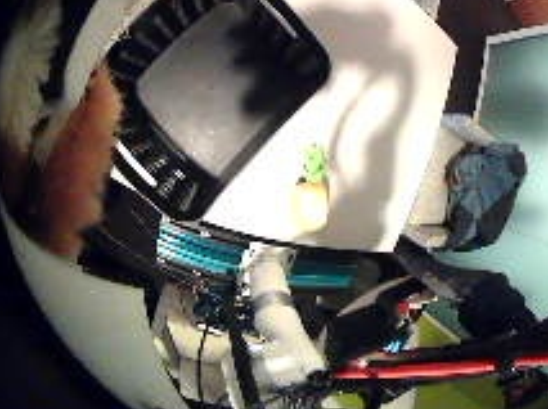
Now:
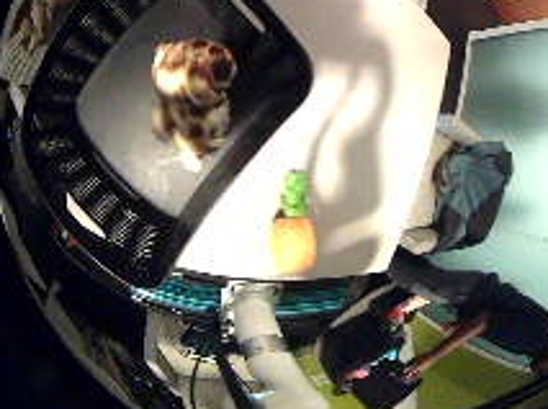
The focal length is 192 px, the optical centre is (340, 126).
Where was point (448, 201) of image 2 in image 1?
[460, 200]
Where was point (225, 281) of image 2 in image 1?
[247, 242]
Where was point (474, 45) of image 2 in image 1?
[492, 47]
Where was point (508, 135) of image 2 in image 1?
[526, 137]
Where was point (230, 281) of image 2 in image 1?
[251, 242]
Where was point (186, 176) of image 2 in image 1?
[228, 144]
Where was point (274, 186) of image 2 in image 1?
[297, 157]
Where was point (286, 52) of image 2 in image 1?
[312, 52]
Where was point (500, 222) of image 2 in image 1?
[511, 223]
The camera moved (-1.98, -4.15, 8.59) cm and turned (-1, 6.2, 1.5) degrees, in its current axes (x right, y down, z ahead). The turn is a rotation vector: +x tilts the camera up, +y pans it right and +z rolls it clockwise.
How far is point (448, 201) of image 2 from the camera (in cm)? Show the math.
Match in image 1: (460, 200)
Lens distortion: too large to triangulate
Estimated depth ≈ 115.6 cm
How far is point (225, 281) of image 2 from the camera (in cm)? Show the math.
Match in image 1: (247, 242)
Lens distortion: too large to triangulate
Estimated depth ≈ 30.5 cm
